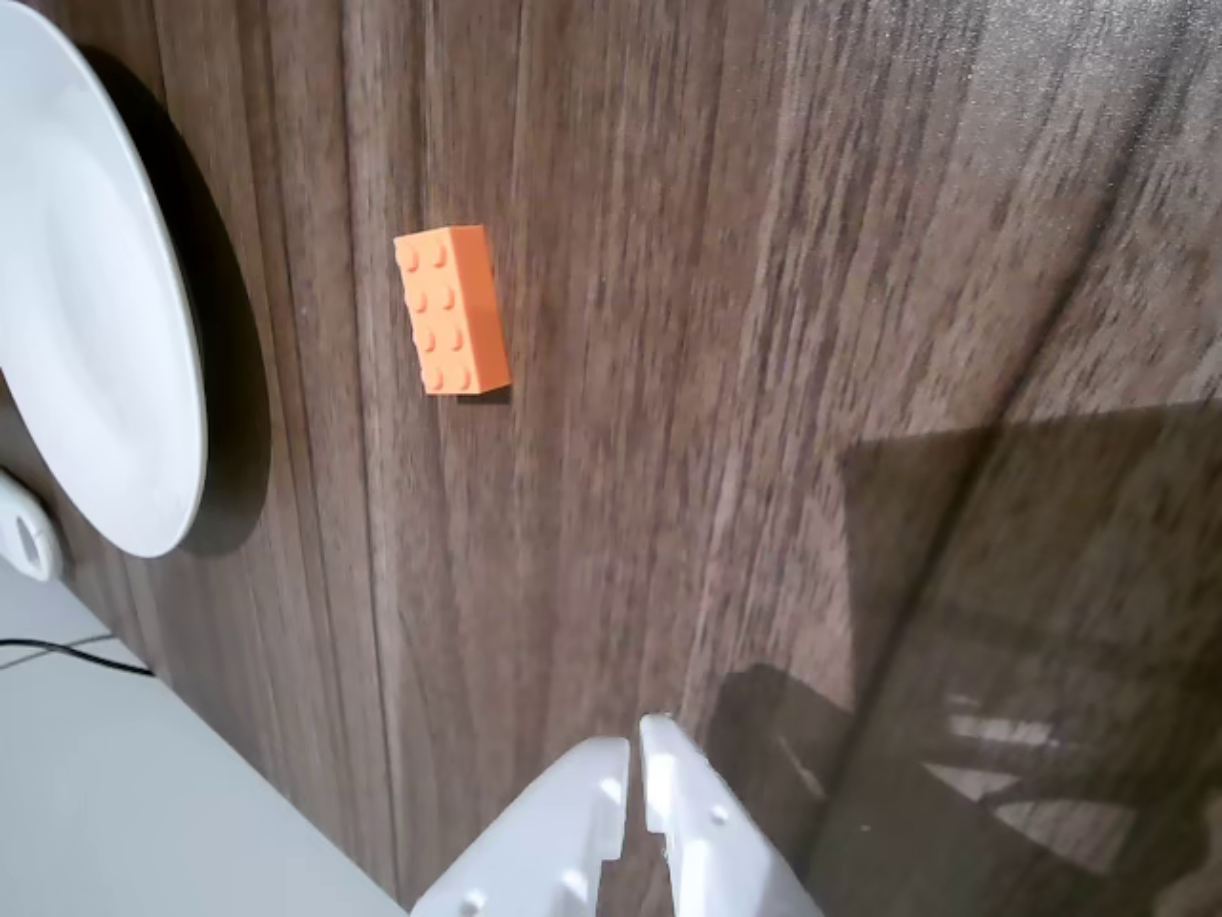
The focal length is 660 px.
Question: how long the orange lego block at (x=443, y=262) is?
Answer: ~32 mm

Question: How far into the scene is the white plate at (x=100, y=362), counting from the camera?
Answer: ~276 mm

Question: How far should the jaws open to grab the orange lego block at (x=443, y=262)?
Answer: ~18 mm

